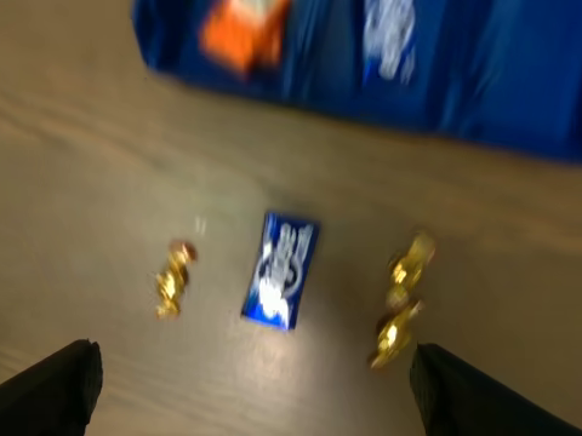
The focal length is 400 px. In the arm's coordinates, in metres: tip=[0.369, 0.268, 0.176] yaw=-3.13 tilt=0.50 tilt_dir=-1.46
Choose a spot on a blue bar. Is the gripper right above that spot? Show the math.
Blue bar: at (281, 271)
Going straight down, the gripper lands at: (276, 269)
Error right in the image ≈ 0.003 m
Error up in the image ≈ -0.002 m
Image right, in the arm's axes = (cos(yaw), sin(yaw)) = (cos(-3.13), sin(-3.13)) = (-1.000, -0.012)
Image up, in the arm's axes = (-sin(yaw), cos(yaw)) = (0.012, -1.000)
Move = error right * image right + error up * image up = 0.003 * (-1.000, -0.012) + (-0.002) * (0.012, -1.000) = (-0.003, 0.002) m
Target = tip + move = (0.369, 0.268) + (-0.003, 0.002) = (0.366, 0.270) m
Distance to move = sqrt((-0.003)^2 + 0.002^2) = 0.004 m
Lined up (within 0.02 m)? 0.004 < 0.02, so yes
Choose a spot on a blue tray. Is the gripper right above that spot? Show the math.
Blue tray: at (506, 109)
Going straight down, the gripper lands at: (276, 269)
Error right in the image ≈ 0.156 m
Error up in the image ≈ 0.112 m
Image right, in the arm's axes = (cos(yaw), sin(yaw)) = (cos(-3.13), sin(-3.13)) = (-1.000, -0.012)
Image up, in the arm's axes = (-sin(yaw), cos(yaw)) = (0.012, -1.000)
Move = error right * image right + error up * image up = 0.156 * (-1.000, -0.012) + 0.112 * (0.012, -1.000) = (-0.155, -0.114) m
Target = tip + move = (0.369, 0.268) + (-0.155, -0.114) = (0.214, 0.154) m
Distance to move = sqrt((-0.155)^2 + (-0.114)^2) = 0.192 m
Lined up (within 0.02 m)? 0.192 >= 0.02, so no
